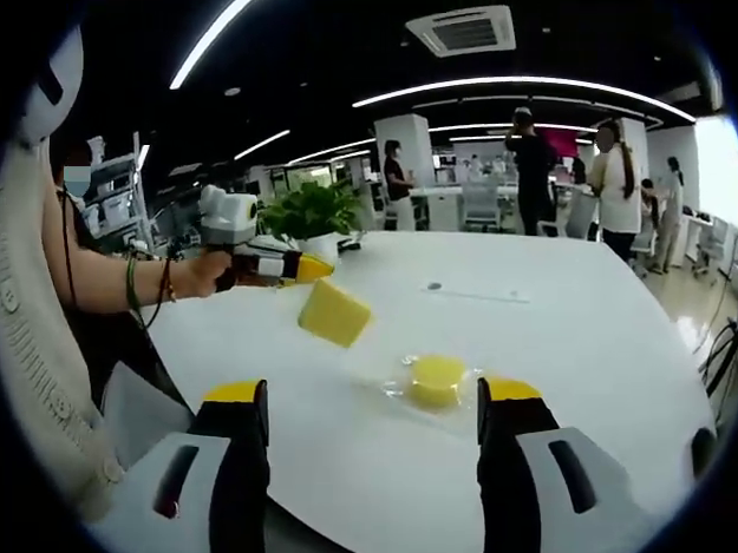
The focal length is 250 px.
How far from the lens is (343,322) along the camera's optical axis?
0.32 m

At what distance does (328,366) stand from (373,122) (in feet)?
19.29

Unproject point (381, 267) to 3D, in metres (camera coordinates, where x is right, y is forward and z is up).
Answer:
(0.044, 0.852, 0.032)

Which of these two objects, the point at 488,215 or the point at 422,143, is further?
the point at 422,143

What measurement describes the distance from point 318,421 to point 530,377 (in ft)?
1.08

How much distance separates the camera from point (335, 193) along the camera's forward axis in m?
0.83

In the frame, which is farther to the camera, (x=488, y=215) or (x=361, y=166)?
(x=361, y=166)

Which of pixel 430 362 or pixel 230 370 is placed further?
pixel 230 370

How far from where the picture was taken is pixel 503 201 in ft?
9.43

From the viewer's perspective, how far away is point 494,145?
480.8 cm

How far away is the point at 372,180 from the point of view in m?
5.29

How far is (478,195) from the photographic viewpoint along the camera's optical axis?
2.83 metres

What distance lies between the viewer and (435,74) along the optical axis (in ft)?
9.46

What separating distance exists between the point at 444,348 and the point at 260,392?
389mm

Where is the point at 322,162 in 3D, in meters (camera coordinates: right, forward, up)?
(-1.068, 5.255, 2.634)

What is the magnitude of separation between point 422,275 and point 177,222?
20.214 ft

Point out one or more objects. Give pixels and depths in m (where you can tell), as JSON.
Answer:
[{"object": "round yellow block", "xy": [438, 379], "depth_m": 0.314}, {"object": "white table", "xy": [561, 335], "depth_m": 0.367}, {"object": "potted plant", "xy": [309, 212], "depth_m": 0.733}, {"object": "crinkled clear wrapper", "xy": [400, 389]}, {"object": "square yellow block", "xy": [335, 311], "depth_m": 0.320}]

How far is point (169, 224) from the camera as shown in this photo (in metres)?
4.40
